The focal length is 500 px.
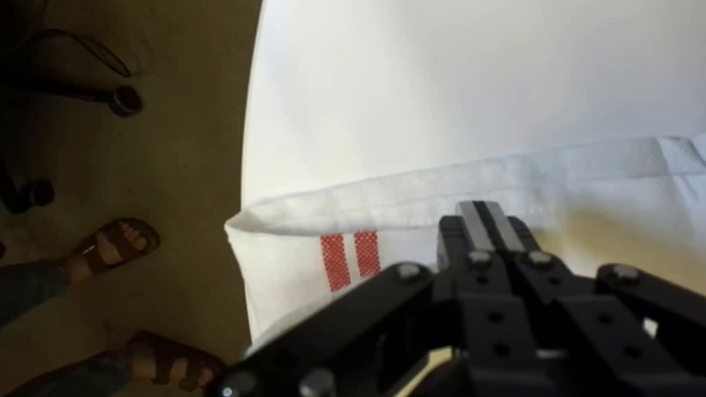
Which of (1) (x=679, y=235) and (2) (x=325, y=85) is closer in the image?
(1) (x=679, y=235)

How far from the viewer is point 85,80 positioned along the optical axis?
1323 millimetres

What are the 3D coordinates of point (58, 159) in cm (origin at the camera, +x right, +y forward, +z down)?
(-81.5, 144.0, -10.9)

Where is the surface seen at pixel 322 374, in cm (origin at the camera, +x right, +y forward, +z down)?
(-0.5, 9.2, 3.2)

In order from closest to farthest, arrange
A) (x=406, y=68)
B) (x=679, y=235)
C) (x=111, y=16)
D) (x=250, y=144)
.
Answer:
(x=679, y=235) → (x=406, y=68) → (x=250, y=144) → (x=111, y=16)

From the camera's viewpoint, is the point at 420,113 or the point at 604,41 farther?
the point at 420,113

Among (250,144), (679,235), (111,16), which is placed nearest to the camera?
(679,235)

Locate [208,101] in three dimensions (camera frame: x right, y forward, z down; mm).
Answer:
(-347, 1223, -236)

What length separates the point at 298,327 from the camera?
104 mm

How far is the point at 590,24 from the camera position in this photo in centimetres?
17.3

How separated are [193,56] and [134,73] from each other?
181 mm

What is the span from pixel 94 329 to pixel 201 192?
2.163 feet

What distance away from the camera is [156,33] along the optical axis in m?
1.21

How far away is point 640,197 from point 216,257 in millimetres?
1288

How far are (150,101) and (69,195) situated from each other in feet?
1.38

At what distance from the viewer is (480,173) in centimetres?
20.1

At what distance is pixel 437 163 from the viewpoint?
209mm

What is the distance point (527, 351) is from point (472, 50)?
132mm

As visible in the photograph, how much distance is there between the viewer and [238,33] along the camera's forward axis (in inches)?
44.90

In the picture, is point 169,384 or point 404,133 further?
point 169,384

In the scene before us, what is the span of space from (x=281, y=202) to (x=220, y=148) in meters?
1.06

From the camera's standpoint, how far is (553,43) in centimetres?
17.9

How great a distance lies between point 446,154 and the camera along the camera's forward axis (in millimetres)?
206
